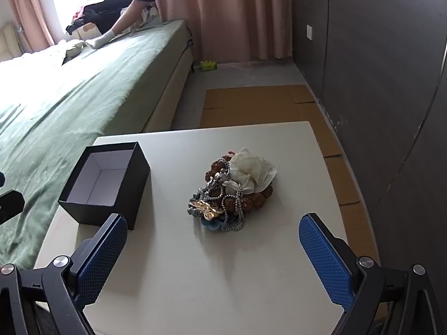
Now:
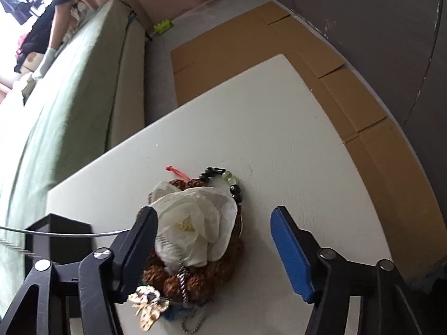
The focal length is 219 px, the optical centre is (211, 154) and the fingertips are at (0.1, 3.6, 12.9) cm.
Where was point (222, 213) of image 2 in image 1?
[269, 172]
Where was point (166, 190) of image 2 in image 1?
[240, 155]
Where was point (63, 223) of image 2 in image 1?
[138, 156]
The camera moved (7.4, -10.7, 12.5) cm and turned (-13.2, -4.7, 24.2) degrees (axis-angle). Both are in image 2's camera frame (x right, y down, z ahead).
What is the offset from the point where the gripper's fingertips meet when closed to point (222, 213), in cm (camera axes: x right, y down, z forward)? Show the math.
Match in image 1: (269, 172)
Lens distortion: small
Without the rotation = (269, 172) rotated by (13.2, 4.7, -24.2) degrees = (281, 92)
Parallax in y = 92 - 213 = -121 px
Pixels from centre = 92 - 154 = -62 px
Depth = (focal length · move down - pixels from centre · move ahead) / parallax = (219 · (-10.7) - (-62) · 12.5) / (-121) = (-2343.3 - (-775)) / (-121) = -1568.3 / (-121) = 13.0 cm
Right of the camera = (x - centre x) · depth / focal length = (222 - 211) · 13.0 / 219 = 0.7 cm
Down from the camera = (y - centre y) · depth / focal length = (213 - 154) · 13.0 / 219 = 3.5 cm
From the fingertips = (right, down, depth) - fingertips = (0.7, 3.5, 13.0) - (0.1, 3.6, 12.9) = (0.6, -0.1, 0.1) cm
Would closing now pinch that exact spot? yes
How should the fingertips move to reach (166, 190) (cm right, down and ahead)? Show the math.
Match in image 1: (240, 155)
Lens distortion: small
Without the rotation = (240, 155) rotated by (13.2, 4.7, -24.2) degrees = (246, 88)
Parallax in y = 88 - 190 = -102 px
Pixels from centre = 88 - 154 = -66 px
Depth = (focal length · move down - pixels from centre · move ahead) / parallax = (219 · (-10.7) - (-66) · 12.5) / (-102) = (-2343.3 - (-825)) / (-102) = -1518.3 / (-102) = 14.9 cm
Right of the camera = (x - centre x) · depth / focal length = (166 - 211) · 14.9 / 219 = -3.1 cm
Down from the camera = (y - centre y) · depth / focal length = (190 - 154) · 14.9 / 219 = 2.4 cm
From the fingertips = (right, down, depth) - fingertips = (-3.1, 2.4, 14.9) - (0.1, 3.6, 12.9) = (-3.2, -1.2, 2.0) cm
Would closing now pinch that exact spot? no
